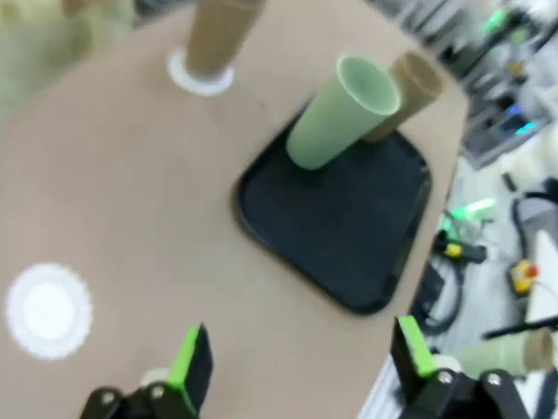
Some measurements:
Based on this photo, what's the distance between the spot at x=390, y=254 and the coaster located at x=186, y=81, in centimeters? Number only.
39.0
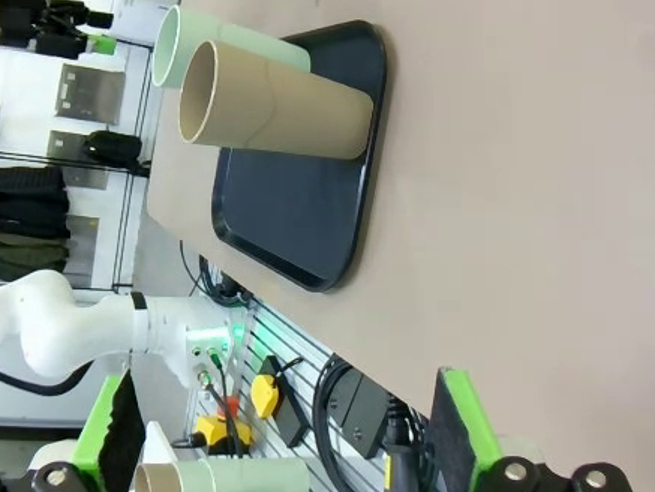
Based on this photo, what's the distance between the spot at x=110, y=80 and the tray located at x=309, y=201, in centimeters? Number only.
388.5
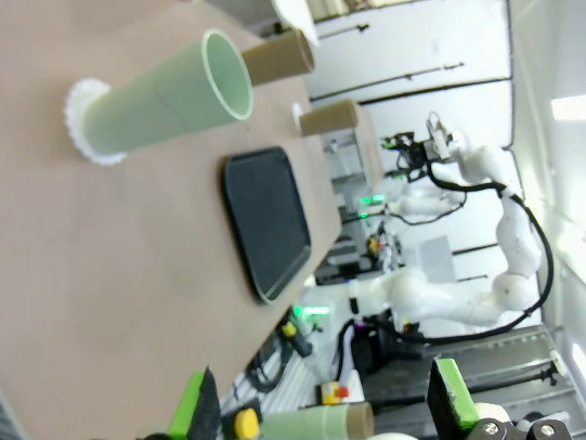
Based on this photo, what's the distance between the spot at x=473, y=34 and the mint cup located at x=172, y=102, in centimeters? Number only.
422.6
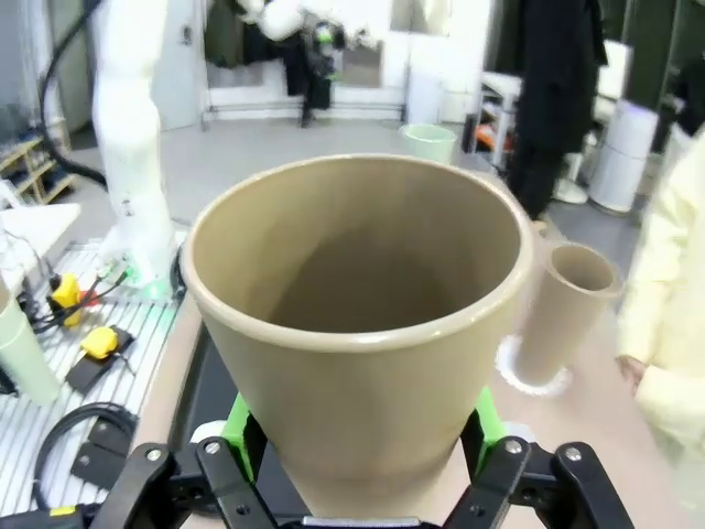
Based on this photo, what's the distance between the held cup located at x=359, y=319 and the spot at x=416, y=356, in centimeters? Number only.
8.2
